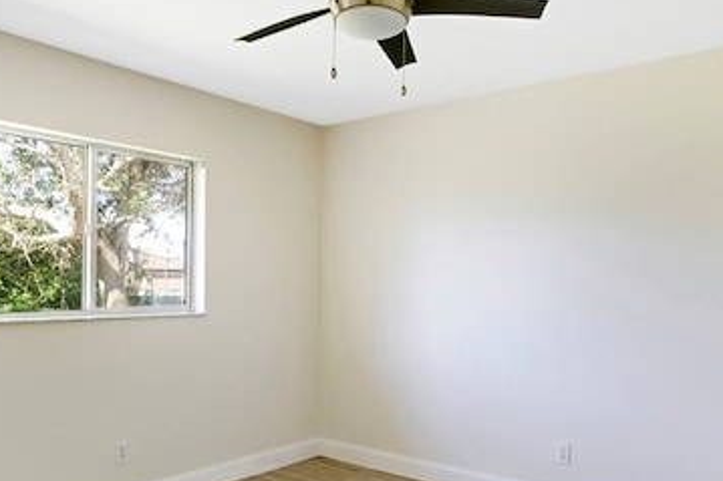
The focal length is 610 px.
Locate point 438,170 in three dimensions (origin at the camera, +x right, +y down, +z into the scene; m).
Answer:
(0.53, -0.47, 4.18)

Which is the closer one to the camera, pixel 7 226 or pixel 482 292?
pixel 7 226

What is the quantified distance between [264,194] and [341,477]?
6.85ft

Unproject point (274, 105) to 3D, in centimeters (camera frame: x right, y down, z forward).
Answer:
(-60, -93, 435)

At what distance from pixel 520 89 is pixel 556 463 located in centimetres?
229

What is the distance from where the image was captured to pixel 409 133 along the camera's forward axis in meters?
4.36

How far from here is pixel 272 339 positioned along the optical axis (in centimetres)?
446

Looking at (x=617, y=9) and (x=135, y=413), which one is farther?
(x=135, y=413)

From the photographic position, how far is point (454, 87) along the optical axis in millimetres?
3842

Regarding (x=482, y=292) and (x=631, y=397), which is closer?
(x=631, y=397)

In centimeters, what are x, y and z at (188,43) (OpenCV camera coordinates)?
(-88, -100, 324)

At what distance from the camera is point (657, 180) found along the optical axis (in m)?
3.24

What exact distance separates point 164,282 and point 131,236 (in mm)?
357

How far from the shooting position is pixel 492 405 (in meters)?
3.79

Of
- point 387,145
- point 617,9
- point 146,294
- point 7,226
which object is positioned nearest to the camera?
point 617,9

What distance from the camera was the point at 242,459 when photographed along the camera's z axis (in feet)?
13.6

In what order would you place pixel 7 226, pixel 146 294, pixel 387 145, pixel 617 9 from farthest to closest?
1. pixel 387 145
2. pixel 146 294
3. pixel 7 226
4. pixel 617 9

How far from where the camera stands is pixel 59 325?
329cm

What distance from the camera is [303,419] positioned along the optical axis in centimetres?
464

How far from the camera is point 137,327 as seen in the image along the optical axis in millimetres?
3652

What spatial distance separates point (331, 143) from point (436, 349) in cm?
185

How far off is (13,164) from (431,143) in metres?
2.50

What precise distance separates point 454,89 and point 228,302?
205 cm
